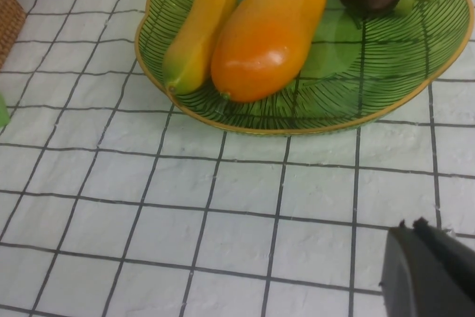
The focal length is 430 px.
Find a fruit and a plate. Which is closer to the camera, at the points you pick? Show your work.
Fruit: pixel (262, 47), depth ≈ 29.3 cm
Plate: pixel (378, 58), depth ≈ 33.0 cm
Depths: 29.3 < 33.0
Answer: fruit
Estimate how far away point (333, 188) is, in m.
0.277
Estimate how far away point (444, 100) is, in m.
0.300
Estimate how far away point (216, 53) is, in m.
0.303
